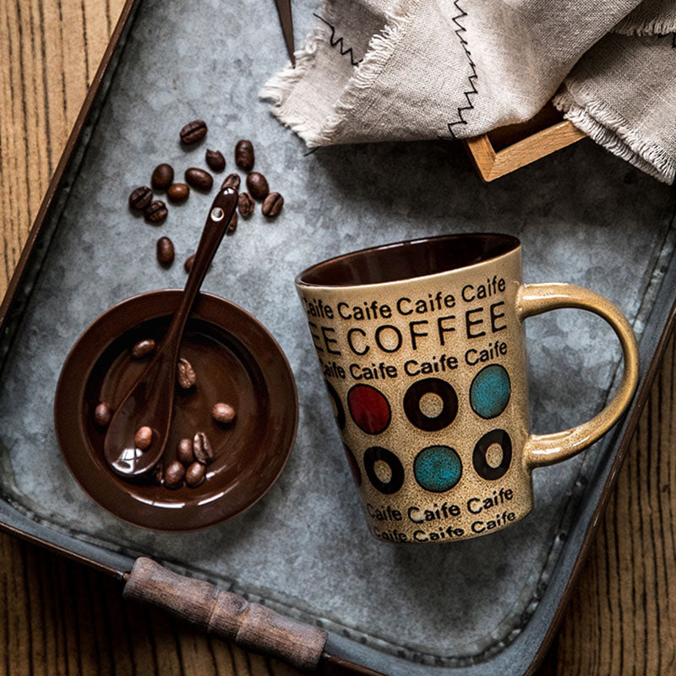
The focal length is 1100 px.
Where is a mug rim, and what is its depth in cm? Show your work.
Location: (407, 244)
Opposite edges: (294, 280), (519, 239)
Apparent span = √((519 − 294)² + (280 − 239)²) = 229 px
True span ≈ 9.1 cm
Distance = focal length × true span / apparent span = 1100 × 9.1 / 229 = 43.7 cm
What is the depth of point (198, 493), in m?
0.462
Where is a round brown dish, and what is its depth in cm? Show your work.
Location: (220, 378)
Opposite edges: (57, 389), (296, 427)
Apparent span = √((296 − 57)² + (427 − 389)²) = 242 px
True span ≈ 10.0 cm
Distance = focal length × true span / apparent span = 1100 × 10.0 / 242 = 45.5 cm
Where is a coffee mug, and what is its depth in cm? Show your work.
Location: (443, 381)
Opposite edges: (405, 242), (483, 533)
Apparent span = √((483 − 405)² + (533 − 242)²) = 301 px
True span ≈ 11.2 cm
Distance = focal length × true span / apparent span = 1100 × 11.2 / 301 = 40.9 cm
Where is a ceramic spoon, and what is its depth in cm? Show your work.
Location: (164, 362)
Opposite edges: (123, 474), (230, 188)
Apparent span = √((230 − 123)² + (474 − 188)²) = 305 px
True span ≈ 12.7 cm
Distance = focal length × true span / apparent span = 1100 × 12.7 / 305 = 45.8 cm
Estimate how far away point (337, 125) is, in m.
0.452
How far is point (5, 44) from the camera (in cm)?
48.6
